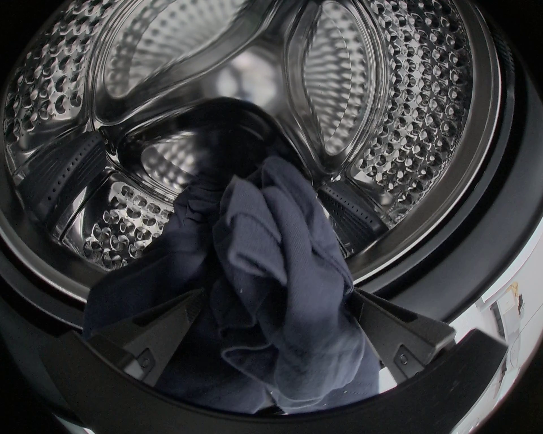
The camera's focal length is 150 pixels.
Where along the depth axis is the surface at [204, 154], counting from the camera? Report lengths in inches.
8.7
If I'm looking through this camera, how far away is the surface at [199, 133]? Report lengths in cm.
18.9
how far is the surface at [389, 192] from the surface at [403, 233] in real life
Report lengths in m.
0.145
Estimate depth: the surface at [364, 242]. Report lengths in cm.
19.7
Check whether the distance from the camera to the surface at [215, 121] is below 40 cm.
Yes
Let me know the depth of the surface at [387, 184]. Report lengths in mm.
220
